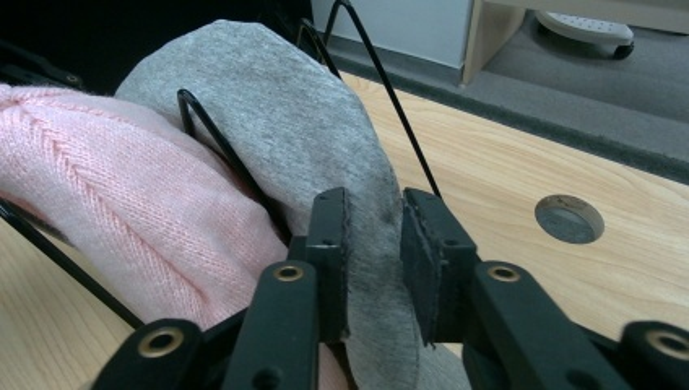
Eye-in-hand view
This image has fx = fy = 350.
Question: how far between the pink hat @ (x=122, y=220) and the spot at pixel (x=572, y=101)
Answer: ~1495 mm

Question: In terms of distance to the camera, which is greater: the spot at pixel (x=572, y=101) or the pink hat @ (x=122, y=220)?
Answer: The spot at pixel (x=572, y=101) is farther.

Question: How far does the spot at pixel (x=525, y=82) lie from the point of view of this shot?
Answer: Looks like 1361 mm.

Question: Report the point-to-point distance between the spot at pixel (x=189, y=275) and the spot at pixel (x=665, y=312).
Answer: My estimate is 286 mm.

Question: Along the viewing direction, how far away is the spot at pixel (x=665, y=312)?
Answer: Depth: 226 mm.

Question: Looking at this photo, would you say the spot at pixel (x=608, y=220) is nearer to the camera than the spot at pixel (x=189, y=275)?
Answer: no

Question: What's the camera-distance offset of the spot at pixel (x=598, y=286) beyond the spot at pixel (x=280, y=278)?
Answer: Approximately 173 mm.

